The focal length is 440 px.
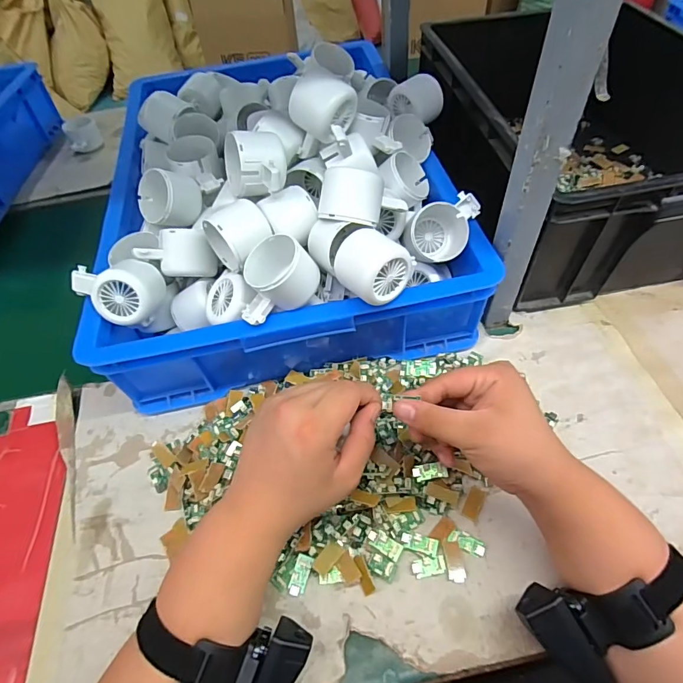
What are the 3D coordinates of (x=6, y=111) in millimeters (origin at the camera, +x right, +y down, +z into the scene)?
(-574, -394, 747)

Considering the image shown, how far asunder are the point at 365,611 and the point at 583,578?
171 millimetres

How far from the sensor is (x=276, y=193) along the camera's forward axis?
41.9cm

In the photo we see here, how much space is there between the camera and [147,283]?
0.424m

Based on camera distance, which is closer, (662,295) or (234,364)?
(234,364)

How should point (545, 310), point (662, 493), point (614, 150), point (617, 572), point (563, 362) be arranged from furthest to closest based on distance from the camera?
1. point (614, 150)
2. point (545, 310)
3. point (563, 362)
4. point (662, 493)
5. point (617, 572)

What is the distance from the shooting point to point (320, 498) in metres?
0.314

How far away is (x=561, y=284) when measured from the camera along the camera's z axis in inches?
20.84

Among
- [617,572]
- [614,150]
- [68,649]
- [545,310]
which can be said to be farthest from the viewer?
[614,150]

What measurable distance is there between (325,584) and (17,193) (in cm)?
84.4

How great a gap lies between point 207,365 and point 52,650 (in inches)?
10.84

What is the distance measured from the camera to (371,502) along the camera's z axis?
38.9cm

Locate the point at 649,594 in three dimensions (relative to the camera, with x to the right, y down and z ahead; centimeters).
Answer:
(20.6, 16.9, 29.0)

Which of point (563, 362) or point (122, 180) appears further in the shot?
point (122, 180)

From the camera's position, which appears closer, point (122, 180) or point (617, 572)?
point (617, 572)

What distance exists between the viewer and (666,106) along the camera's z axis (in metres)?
0.660

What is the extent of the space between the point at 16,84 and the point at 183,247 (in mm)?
654

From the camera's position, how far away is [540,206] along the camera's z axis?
389 millimetres

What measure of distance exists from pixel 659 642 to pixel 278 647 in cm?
25.5

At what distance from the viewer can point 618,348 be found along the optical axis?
0.503 m

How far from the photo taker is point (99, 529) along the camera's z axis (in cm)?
42.4

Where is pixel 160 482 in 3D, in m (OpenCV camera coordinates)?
(-0.185, 0.144, 0.443)

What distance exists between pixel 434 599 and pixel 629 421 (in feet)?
0.881
